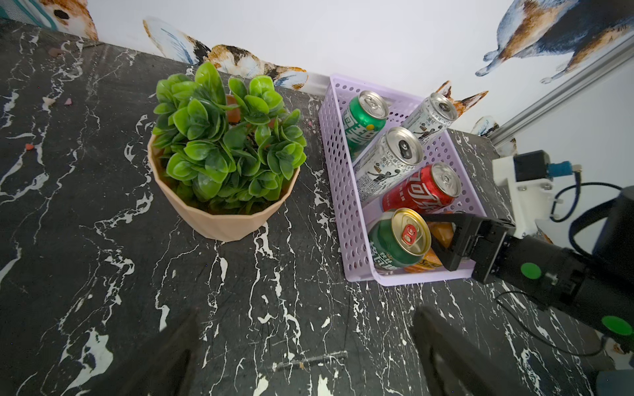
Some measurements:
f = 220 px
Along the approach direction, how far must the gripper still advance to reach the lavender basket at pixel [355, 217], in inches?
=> The lavender basket at pixel [355, 217] is 7.5 in ahead.
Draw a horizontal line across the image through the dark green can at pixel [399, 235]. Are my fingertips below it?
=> Yes.
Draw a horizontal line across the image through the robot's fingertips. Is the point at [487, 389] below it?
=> Yes.
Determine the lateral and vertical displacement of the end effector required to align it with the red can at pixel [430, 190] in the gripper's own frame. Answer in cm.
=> To center the red can at pixel [430, 190] on the tool axis, the gripper moves 17.4 cm right and 5.3 cm down.
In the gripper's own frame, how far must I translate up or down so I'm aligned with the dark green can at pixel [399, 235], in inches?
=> The TCP, moving up or down in gripper coordinates to center on the dark green can at pixel [399, 235], needs to go 2.5 in down.
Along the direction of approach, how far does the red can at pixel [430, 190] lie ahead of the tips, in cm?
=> Approx. 22.4 cm.
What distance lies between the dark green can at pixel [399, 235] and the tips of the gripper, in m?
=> 0.185 m away.
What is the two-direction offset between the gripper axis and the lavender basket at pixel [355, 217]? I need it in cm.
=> The in-plane displacement from the gripper axis to the lavender basket at pixel [355, 217] amounts to 6.2 cm right and 7.5 cm down.
